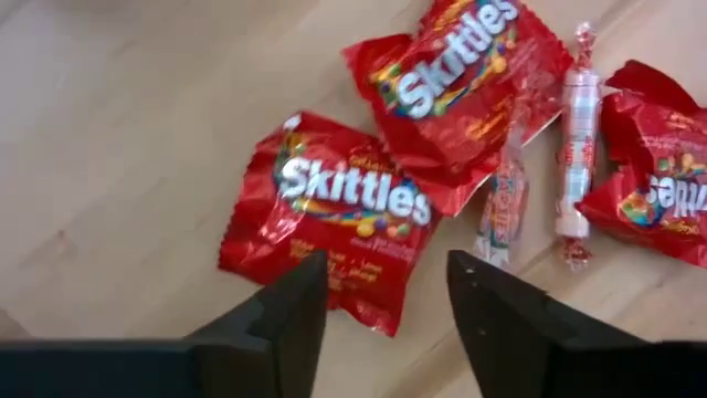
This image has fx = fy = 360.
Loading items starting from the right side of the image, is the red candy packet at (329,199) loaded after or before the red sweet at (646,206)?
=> after
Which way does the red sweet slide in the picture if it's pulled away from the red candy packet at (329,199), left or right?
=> right
